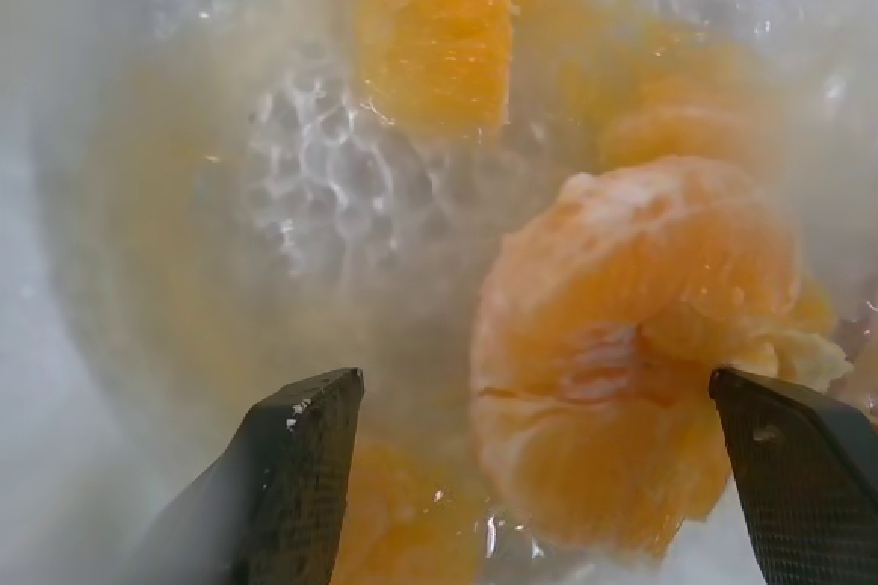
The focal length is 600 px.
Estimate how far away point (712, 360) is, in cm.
10.0
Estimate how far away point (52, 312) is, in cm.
10.1
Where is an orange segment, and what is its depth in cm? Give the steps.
Location: (434, 37)
Opposite edges: (355, 56), (510, 56)
Span in the image = 510 − 355 = 155 px
True span ≈ 2.7 cm
Depth = focal length × true span / span in the image = 600 × 2.7 / 155 = 10.5 cm
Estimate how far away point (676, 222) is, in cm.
9.0
